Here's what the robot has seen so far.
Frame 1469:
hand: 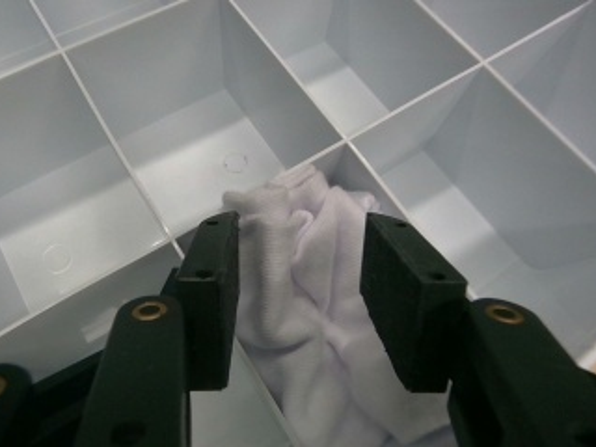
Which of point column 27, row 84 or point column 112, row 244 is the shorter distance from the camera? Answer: Point column 27, row 84
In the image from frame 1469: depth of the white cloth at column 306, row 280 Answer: 17.4 centimetres
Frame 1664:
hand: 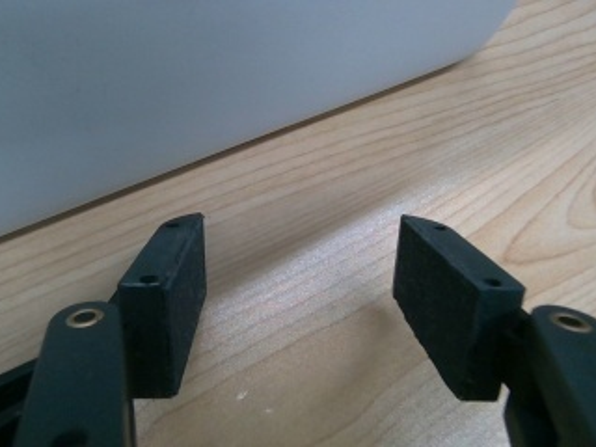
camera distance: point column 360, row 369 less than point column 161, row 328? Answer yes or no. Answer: No
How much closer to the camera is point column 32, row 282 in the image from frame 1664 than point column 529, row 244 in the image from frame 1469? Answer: 13.1 centimetres
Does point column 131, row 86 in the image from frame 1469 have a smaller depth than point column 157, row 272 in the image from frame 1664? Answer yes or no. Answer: No
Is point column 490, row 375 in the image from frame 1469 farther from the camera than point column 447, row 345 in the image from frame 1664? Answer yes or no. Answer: No
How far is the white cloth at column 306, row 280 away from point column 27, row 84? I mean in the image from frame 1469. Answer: 17.3 centimetres
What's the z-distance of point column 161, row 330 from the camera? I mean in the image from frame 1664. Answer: 7.6 centimetres
